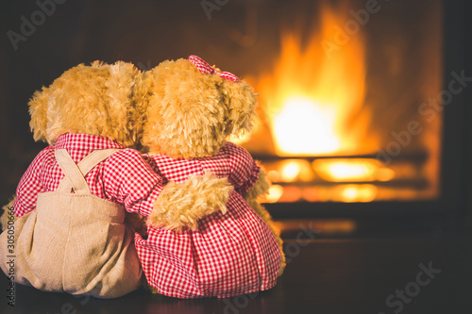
Measured along its longest side, the red bow at [211, 70] is about 2 inches.
Measured along its longest side, the teddy bear at [205, 154] is about 9 inches.
The span of the red and white gingham dress at [214, 239] from edge to edge is 6 inches.
The teddy bear at [205, 154] has a depth from the camera of 29 inches.
From the look of it, the red and white gingham dress at [214, 239] is 28 inches from the camera.
The red bow at [211, 70] appears at a camera distance of 30 inches.
